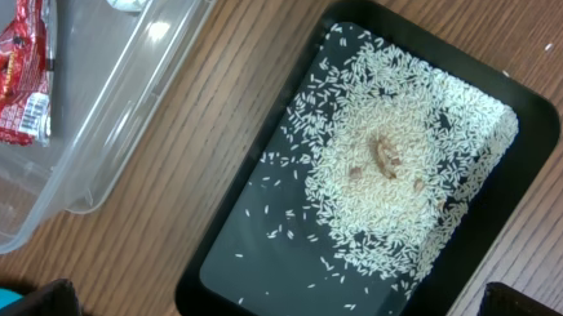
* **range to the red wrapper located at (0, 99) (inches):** 11.9
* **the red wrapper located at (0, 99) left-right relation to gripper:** left
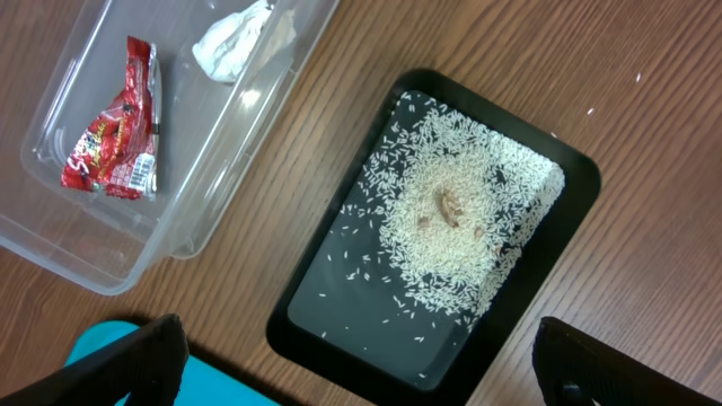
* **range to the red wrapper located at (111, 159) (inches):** 11.9
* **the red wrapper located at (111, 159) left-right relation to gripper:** left
